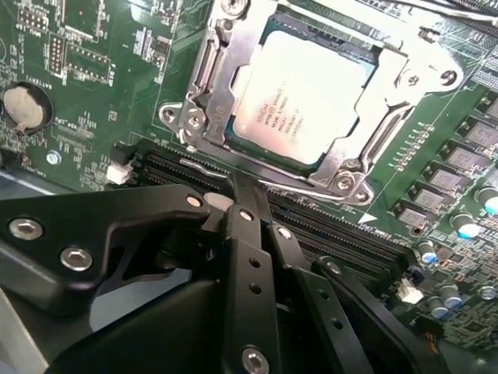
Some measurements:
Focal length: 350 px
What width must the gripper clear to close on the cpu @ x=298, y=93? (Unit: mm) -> About 45 mm
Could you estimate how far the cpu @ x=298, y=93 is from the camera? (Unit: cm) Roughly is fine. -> About 13 cm
